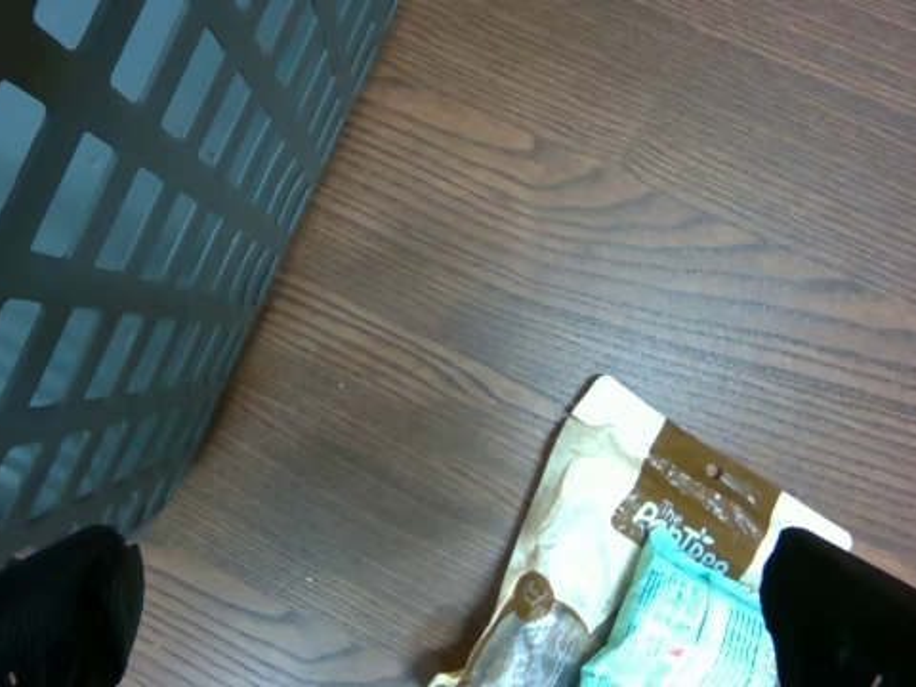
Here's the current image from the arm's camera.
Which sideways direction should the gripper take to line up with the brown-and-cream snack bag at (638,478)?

Right.

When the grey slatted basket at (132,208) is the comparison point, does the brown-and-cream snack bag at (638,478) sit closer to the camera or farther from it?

Farther.

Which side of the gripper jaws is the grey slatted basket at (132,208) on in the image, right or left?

Left.

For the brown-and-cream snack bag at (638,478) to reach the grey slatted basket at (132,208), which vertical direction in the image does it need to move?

Up.

